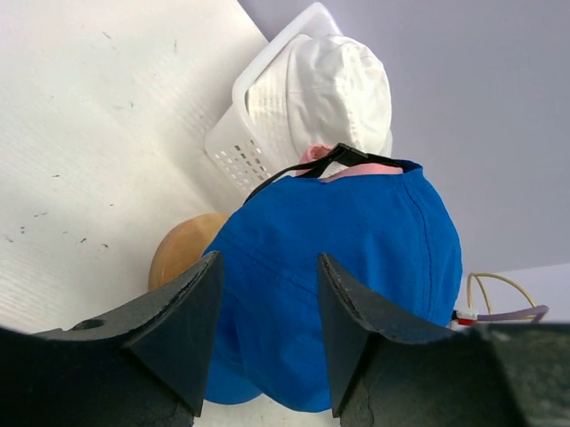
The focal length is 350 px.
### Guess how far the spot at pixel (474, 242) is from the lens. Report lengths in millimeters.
900 millimetres

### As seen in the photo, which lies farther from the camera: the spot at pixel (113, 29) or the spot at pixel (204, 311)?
The spot at pixel (113, 29)

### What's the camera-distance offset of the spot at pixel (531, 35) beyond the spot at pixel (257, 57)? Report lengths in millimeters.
120 millimetres

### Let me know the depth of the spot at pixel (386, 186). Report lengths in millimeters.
206 millimetres

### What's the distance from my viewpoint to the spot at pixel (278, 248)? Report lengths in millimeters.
196 millimetres

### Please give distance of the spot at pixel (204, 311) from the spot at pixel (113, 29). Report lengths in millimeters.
358 millimetres

